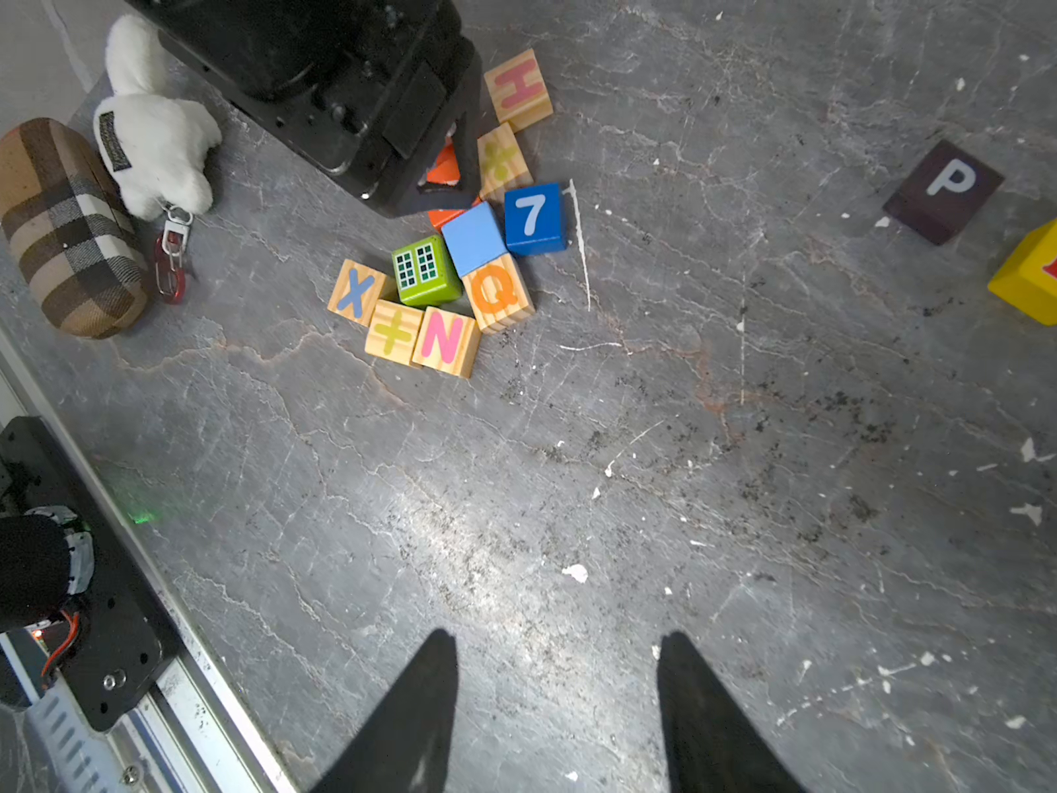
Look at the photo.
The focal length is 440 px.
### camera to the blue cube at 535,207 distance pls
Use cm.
23.1 centimeters

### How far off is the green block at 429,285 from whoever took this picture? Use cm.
23.6 centimeters

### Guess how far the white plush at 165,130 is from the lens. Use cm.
26.7 centimeters

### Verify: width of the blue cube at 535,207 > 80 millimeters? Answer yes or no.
no

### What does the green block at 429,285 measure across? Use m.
0.032 meters

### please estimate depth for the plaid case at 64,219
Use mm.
277 millimeters

